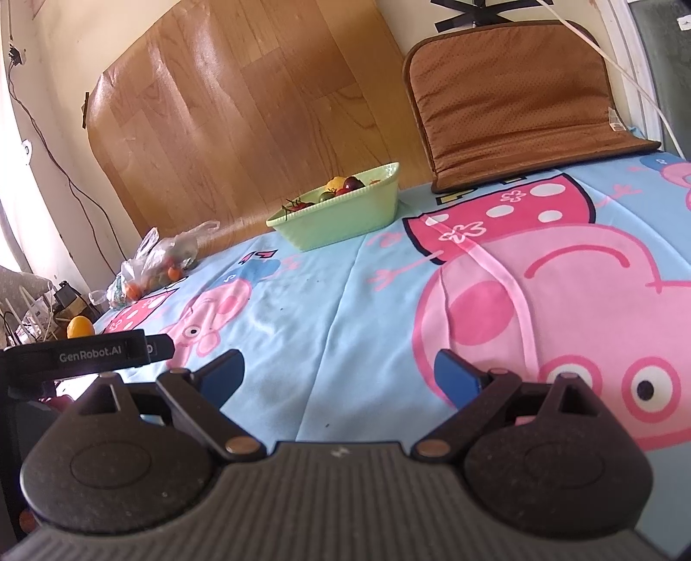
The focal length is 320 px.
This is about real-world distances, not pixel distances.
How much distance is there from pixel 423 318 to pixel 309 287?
5.33 inches

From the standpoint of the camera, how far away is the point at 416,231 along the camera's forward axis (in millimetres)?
316

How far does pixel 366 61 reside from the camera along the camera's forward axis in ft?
1.427

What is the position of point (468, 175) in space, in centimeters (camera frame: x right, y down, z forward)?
(18.0, -13.8, 40.0)

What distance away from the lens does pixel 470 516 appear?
0.115ft

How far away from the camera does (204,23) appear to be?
1.427 ft

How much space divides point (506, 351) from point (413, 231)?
0.193m

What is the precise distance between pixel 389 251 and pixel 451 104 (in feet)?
1.040

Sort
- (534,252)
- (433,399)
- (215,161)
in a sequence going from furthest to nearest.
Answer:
(215,161) > (534,252) > (433,399)

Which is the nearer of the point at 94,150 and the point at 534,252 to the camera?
the point at 534,252

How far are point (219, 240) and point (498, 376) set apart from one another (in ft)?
2.155

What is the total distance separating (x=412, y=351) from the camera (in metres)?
0.174

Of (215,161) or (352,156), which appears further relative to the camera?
(215,161)

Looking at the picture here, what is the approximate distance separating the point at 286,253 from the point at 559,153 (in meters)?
0.418

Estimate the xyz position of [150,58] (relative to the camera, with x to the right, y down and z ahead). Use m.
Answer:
(-0.400, -0.469, 0.486)

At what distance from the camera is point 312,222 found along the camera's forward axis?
369mm

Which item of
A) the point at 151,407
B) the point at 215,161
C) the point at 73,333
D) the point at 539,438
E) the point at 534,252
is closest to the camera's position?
the point at 539,438

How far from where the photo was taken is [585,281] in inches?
5.99

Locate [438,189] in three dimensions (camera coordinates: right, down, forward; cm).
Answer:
(13.5, -11.6, 40.4)

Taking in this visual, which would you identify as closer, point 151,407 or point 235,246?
point 151,407

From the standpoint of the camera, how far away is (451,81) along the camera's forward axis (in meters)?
0.418

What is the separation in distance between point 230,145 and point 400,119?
323 millimetres

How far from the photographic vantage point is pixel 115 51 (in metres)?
0.486
